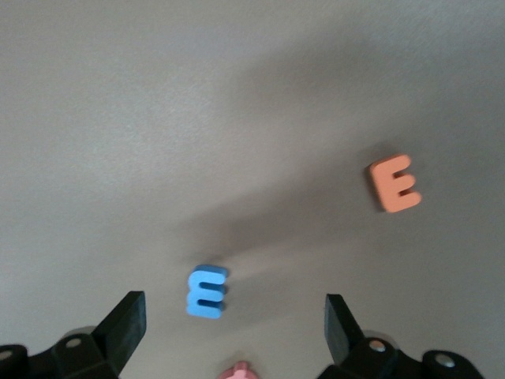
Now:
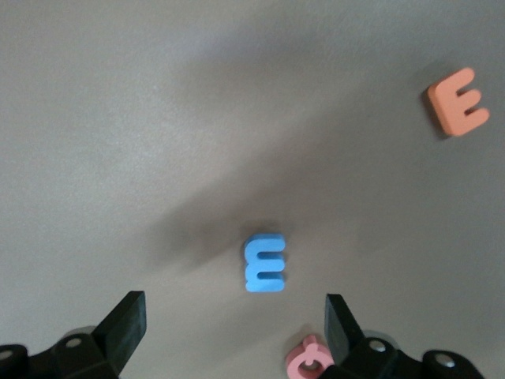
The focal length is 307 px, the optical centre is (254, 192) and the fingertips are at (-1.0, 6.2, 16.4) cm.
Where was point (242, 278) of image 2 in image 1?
[184, 301]
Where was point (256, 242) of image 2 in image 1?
[200, 272]
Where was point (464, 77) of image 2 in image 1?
[401, 163]
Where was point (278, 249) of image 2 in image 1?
[219, 282]
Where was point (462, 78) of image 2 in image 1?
[399, 163]
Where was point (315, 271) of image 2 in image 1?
[250, 306]
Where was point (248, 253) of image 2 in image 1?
[191, 280]
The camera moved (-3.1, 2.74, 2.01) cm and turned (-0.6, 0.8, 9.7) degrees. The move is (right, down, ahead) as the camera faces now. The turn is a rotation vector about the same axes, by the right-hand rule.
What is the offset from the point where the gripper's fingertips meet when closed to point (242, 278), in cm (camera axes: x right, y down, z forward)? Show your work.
In image 1: (184, 301)
Lens distortion: small
Without the rotation = (184, 301) rotated by (0.6, -0.8, -9.7) degrees = (199, 308)
Parallax in x = 199 - 242 = -43 px
Pixels from centre = 199 - 254 = -55 px
Depth = (focal length * move right - pixels from centre * move ahead) / parallax = (307 * (-3.1) - (-55) * 2.01) / (-43) = (-951.7 - (-110.55)) / (-43) = -841.15 / (-43) = 19.6 cm
Right of the camera = (x - centre x) * depth / focal length = (242 - 254) * 19.6 / 307 = -0.8 cm
Down from the camera = (y - centre y) * depth / focal length = (278 - 192) * 19.6 / 307 = 5.5 cm
From the fingertips = (right, down, depth) - fingertips = (-0.8, 5.5, 19.6) - (-1.0, 6.2, 16.4) = (0.2, -0.7, 3.2) cm
Between the fingers? no
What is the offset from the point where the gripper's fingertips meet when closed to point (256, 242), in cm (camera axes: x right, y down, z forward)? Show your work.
In image 1: (200, 272)
Lens distortion: small
Without the rotation = (200, 272) rotated by (0.6, -0.8, -9.7) degrees = (210, 277)
Parallax in x = 210 - 256 = -46 px
Pixels from centre = 210 - 254 = -44 px
Depth = (focal length * move right - pixels from centre * move ahead) / parallax = (307 * (-3.1) - (-44) * 2.01) / (-46) = (-951.7 - (-88.44)) / (-46) = -863.26 / (-46) = 18.8 cm
Right of the camera = (x - centre x) * depth / focal length = (256 - 254) * 18.8 / 307 = 0.1 cm
Down from the camera = (y - centre y) * depth / focal length = (242 - 192) * 18.8 / 307 = 3.1 cm
From the fingertips = (right, down, depth) - fingertips = (0.1, 3.1, 18.8) - (-1.0, 6.2, 16.4) = (1.1, -3.1, 2.4) cm
Between the fingers? no
